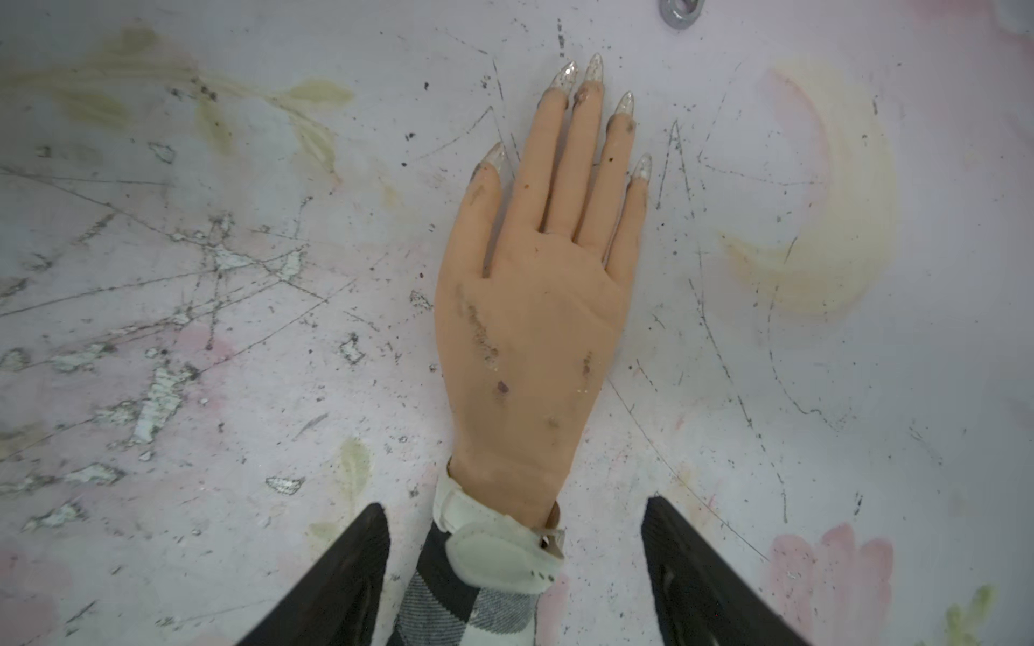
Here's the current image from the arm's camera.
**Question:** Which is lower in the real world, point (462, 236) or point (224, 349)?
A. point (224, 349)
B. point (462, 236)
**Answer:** A. point (224, 349)

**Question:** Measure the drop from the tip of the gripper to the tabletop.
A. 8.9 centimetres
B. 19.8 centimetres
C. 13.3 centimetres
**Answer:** A. 8.9 centimetres

